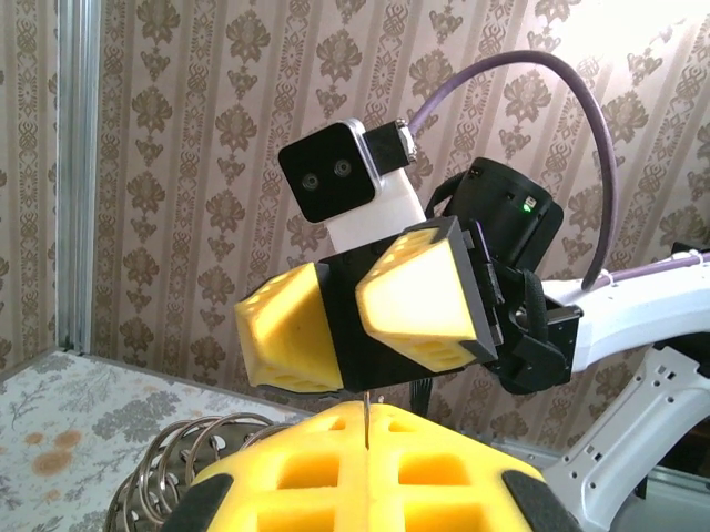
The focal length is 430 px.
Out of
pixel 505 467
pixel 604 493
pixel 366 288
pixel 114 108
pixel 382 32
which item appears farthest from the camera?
pixel 114 108

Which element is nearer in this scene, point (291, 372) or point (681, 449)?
point (291, 372)

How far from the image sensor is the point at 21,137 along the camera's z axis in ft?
2.04

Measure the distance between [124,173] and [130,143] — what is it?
0.05 meters

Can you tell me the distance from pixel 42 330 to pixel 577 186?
0.93m

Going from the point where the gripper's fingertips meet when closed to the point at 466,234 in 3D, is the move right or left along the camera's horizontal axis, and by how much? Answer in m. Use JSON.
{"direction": "right", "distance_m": 0.049}

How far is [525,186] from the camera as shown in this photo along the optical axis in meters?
0.26

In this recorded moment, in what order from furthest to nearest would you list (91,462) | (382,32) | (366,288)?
(382,32)
(91,462)
(366,288)

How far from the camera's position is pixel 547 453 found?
755 millimetres

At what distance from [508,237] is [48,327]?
2.722ft

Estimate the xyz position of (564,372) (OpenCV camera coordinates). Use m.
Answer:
(0.141, 0.073, 0.294)

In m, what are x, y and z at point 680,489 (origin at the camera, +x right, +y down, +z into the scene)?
(0.550, 0.381, 0.732)

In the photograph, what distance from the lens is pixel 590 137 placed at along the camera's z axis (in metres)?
0.63

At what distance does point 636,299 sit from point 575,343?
7.5cm

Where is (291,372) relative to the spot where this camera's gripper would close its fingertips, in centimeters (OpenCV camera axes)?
(-2.6, 0.4, 6.2)

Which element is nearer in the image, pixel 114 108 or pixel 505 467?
pixel 505 467

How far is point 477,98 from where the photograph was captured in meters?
0.64

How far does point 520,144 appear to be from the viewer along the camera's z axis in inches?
25.46

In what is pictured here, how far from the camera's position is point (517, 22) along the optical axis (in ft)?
1.98

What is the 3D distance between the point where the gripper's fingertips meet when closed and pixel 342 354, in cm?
10.5

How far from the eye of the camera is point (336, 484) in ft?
0.21

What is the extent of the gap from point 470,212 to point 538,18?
49.4 cm

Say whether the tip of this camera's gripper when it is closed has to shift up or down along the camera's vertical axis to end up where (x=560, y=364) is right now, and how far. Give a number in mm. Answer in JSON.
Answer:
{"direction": "down", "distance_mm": 31}

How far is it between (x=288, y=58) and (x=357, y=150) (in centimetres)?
52.5

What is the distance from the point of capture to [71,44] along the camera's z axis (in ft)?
2.13

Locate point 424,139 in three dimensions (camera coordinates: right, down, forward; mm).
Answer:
(100, -195, 660)

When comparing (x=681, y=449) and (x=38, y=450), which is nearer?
(x=38, y=450)
